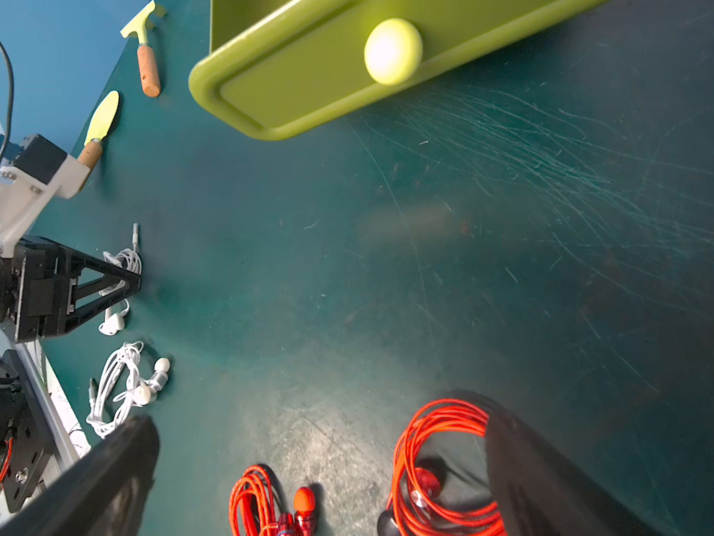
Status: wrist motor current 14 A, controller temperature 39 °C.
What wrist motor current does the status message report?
14 A
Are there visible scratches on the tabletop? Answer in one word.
Yes
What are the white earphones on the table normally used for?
They are used for listening to audio privately.
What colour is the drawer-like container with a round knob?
Olive green
So how much further back is the spot at <346, 226> than the red coil at <403, 466>, then?
Depth difference is 6.5 cm.
